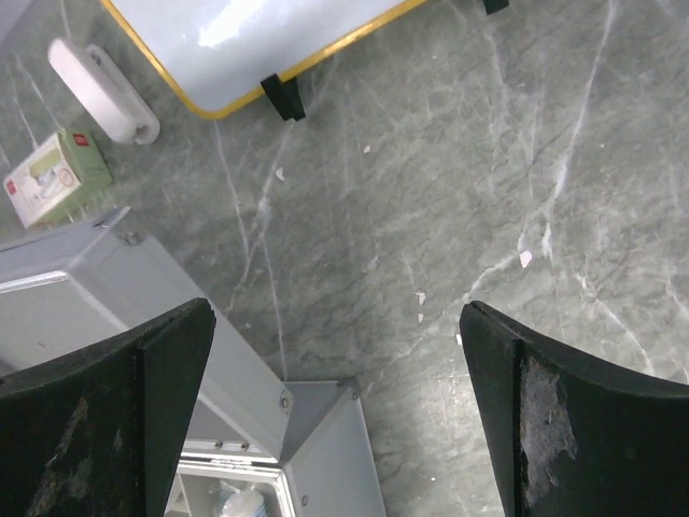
Between the small green-and-white box at pixel <54, 178> and the spot at <220, 26>, the one closer to the camera is the spot at <220, 26>.
Between the yellow-rimmed whiteboard at pixel <269, 32> and the spot at <182, 226>, the one closer to the camera is the yellow-rimmed whiteboard at pixel <269, 32>.
Between the spot at <116, 470> and the spot at <9, 343>, the one closer to the camera is the spot at <116, 470>.
Between the spot at <22, 184> and the spot at <530, 466>, the one closer to the camera is the spot at <530, 466>.
Measured point to point, the yellow-rimmed whiteboard at pixel <269, 32> and the small green-and-white box at pixel <54, 178> are 27 centimetres apart.
The spot at <9, 343> and the spot at <116, 470> sit about 30 centimetres from each other.
The photo places the spot at <615, 470> at a depth of 7 centimetres.
Going straight from the spot at <530, 466> to the spot at <22, 184> covers 50 centimetres.
